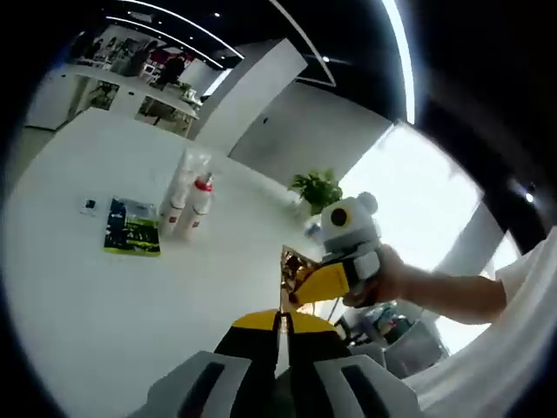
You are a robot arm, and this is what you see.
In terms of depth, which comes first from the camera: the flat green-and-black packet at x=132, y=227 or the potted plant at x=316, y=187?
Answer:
flat green-and-black packet
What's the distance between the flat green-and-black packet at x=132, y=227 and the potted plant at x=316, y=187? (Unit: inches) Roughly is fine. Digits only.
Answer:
39
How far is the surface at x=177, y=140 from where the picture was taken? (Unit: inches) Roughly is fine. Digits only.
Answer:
31
